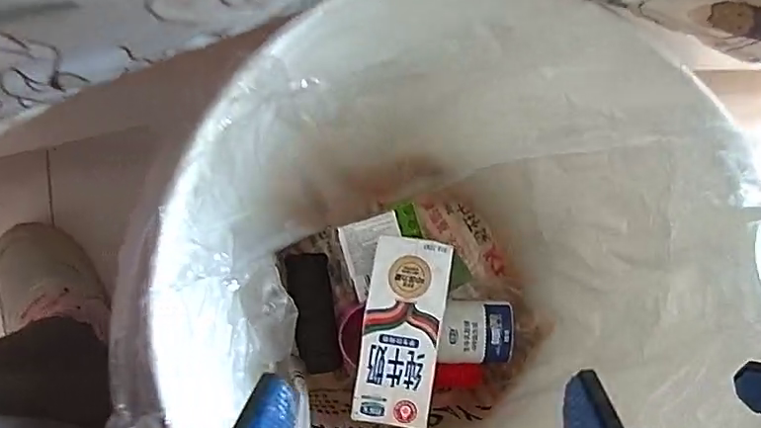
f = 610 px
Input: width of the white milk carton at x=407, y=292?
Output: about 4.8cm
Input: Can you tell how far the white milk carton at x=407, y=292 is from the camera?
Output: about 38.0cm
